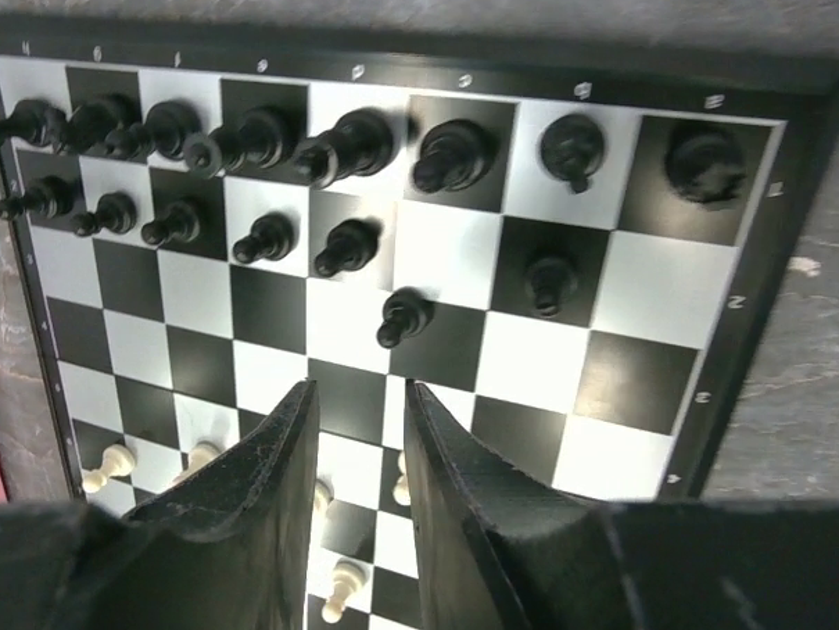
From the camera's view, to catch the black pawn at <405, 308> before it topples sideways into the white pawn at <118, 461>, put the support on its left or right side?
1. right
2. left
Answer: 2
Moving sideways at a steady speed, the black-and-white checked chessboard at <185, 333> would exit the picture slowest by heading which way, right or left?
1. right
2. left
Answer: 1
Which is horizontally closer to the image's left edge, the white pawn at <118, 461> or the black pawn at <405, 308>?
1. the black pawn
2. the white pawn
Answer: 2
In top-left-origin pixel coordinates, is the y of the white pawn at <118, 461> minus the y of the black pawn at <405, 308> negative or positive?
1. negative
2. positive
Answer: 2
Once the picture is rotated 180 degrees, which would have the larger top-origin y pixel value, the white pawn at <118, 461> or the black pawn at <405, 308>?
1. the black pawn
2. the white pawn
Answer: 1
